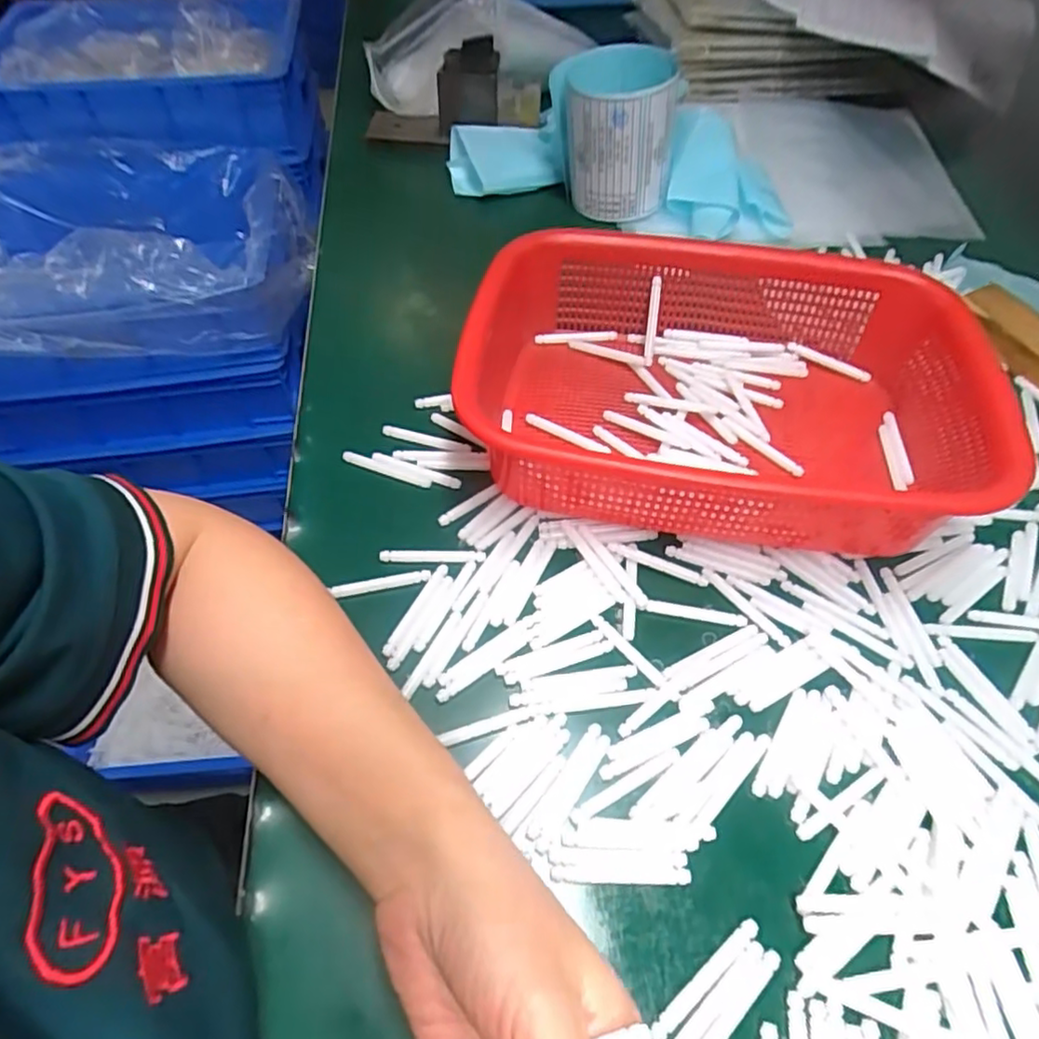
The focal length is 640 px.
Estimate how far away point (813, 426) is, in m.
0.347
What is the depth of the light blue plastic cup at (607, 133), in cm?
54.6
